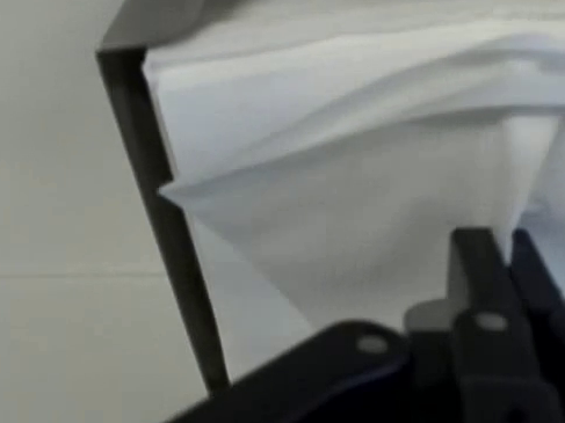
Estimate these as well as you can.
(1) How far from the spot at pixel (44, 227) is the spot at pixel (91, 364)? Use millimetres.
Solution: 70 mm
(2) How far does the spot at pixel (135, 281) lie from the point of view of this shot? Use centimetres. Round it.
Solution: 39 cm
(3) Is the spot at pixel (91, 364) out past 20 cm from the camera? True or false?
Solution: true
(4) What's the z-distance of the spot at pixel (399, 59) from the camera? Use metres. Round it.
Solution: 0.20 m
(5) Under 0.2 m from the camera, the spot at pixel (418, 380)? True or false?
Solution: true
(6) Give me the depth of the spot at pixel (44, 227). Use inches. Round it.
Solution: 15 in
